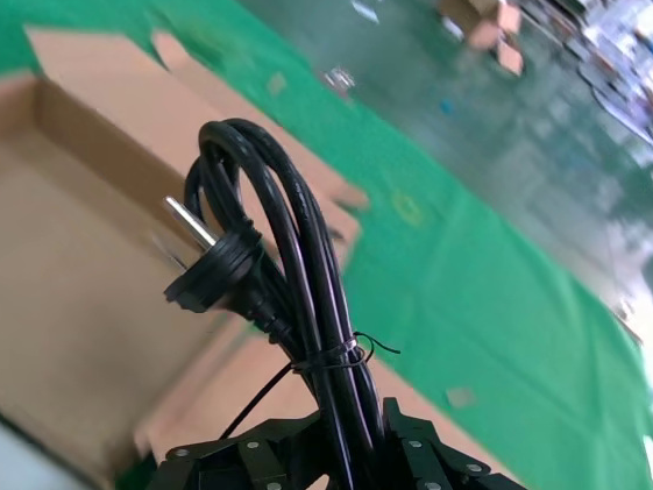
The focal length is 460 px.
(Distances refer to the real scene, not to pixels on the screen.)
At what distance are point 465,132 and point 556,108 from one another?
7.481 feet

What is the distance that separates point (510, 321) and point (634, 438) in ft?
0.683

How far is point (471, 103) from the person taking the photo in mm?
3427

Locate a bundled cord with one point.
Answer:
[270,264]

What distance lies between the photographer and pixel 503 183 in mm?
2911

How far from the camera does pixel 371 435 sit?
0.412ft

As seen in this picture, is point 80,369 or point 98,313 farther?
point 98,313

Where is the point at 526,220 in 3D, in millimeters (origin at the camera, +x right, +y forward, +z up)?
(1244, 2787, 152)

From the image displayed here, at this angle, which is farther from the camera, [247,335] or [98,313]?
[247,335]

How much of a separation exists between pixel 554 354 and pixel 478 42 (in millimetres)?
3930

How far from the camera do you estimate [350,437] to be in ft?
0.408

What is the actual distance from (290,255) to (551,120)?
4877 mm

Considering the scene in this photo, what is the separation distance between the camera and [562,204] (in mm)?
3256

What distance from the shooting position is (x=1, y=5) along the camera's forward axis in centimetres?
44.7

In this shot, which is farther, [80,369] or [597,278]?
[597,278]

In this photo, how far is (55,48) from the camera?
0.384 meters

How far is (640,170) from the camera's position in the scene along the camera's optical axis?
16.633ft

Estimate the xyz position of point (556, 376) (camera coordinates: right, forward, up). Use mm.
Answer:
(280, 543, -160)
